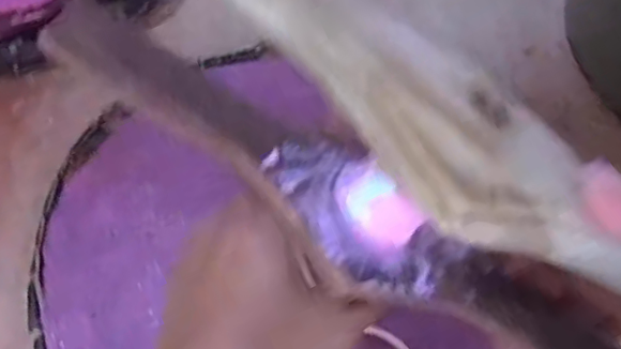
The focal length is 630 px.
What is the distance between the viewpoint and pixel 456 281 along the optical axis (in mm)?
252

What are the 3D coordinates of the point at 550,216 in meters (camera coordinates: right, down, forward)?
(0.076, 0.013, 0.198)

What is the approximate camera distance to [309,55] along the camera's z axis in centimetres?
18.3

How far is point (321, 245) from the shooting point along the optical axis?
22.5cm

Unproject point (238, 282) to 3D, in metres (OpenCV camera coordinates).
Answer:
(-0.026, 0.039, 0.237)

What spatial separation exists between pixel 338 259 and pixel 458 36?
0.446 m

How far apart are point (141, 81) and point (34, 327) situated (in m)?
0.297

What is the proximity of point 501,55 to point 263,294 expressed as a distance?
45.6 centimetres

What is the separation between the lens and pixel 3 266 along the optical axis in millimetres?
486

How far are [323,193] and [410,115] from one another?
0.210 feet

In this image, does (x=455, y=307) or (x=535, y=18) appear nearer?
(x=455, y=307)

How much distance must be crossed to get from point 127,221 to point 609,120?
0.426 m

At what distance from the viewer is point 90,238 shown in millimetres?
486

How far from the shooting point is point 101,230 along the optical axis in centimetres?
49.1

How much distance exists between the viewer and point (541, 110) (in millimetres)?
588

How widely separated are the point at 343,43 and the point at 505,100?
0.066 meters

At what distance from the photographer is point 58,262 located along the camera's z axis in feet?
1.549

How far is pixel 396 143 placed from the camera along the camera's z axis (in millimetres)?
184

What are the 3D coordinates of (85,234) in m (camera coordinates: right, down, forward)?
(-0.170, 0.044, 0.487)
